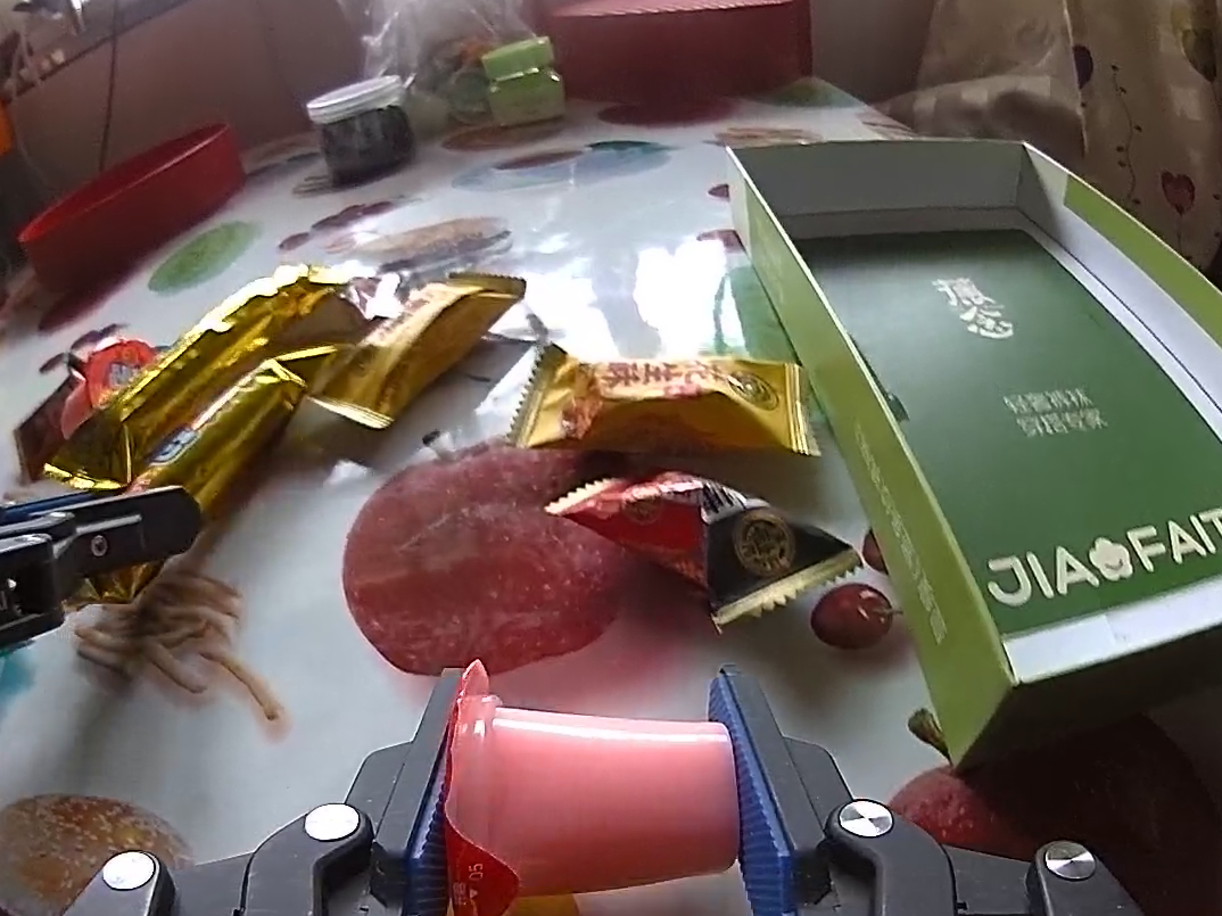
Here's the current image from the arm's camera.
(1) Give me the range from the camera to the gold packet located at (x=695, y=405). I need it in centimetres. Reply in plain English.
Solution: In camera coordinates, the gold packet located at (x=695, y=405) has a depth of 17.6 centimetres.
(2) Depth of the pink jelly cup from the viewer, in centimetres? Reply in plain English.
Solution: From the look of it, the pink jelly cup is 9.0 centimetres from the camera.
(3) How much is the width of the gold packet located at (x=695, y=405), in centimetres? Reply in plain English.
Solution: The gold packet located at (x=695, y=405) is approximately 2.4 centimetres in width.
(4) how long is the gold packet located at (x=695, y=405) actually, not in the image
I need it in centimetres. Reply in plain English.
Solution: In real life, the gold packet located at (x=695, y=405) is about 7.8 centimetres long.
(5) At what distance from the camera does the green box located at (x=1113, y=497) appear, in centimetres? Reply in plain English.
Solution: From the look of it, the green box located at (x=1113, y=497) is 14.9 centimetres from the camera.
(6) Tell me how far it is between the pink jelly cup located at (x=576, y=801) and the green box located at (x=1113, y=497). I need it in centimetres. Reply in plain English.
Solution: distance from the pink jelly cup located at (x=576, y=801) to the green box located at (x=1113, y=497) is roughly 15.9 centimetres
